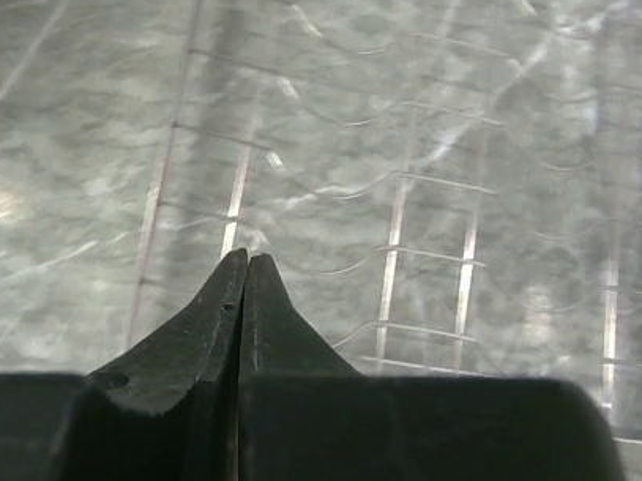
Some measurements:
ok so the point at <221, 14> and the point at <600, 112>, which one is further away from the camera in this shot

The point at <600, 112>.

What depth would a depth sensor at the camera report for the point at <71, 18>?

0.317 m.

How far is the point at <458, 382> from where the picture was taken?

0.035 m.

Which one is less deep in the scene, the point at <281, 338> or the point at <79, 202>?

The point at <281, 338>.

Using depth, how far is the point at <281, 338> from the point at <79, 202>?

0.252 m.

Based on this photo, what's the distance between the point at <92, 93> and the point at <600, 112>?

0.315 m.

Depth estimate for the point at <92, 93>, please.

0.317 m.

